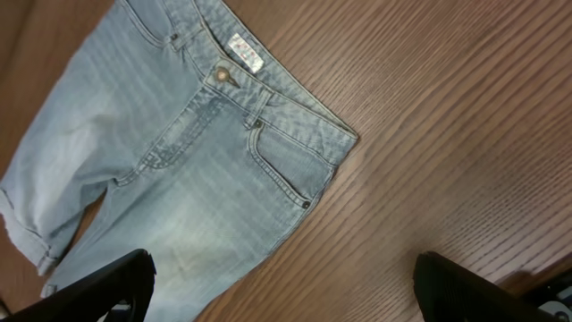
How far does the shorts seen at (x=179, y=161) lie from the point of view of this shot? Report lengths in millimetres.

Approximately 397 mm.

how far point (x=515, y=63) from the button seen at (x=219, y=77)
Report lengths in millimetres.

My estimate is 310 mm.

depth from camera for the button seen at (x=219, y=77)
Report lengths in millimetres.

Close to 365 mm.

Point (x=450, y=292) from the shorts seen at (x=179, y=161), distance? Report lengths in millimetres.

About 373 mm.

Compared with point (x=545, y=171), is point (x=75, y=132) closer to the camera?

No

